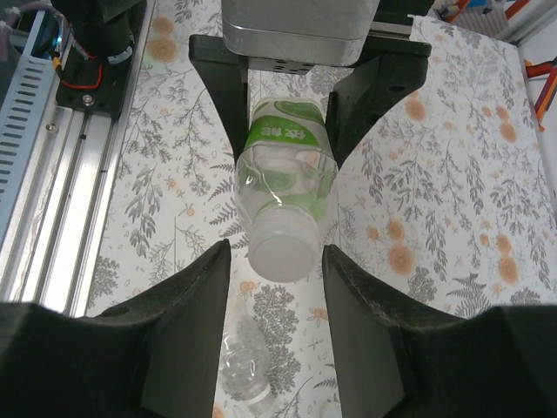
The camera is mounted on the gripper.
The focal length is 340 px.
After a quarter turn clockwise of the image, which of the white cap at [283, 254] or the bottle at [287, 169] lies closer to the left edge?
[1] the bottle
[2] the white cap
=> 2
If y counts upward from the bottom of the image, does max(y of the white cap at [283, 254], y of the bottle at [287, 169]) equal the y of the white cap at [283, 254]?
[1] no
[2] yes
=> 1
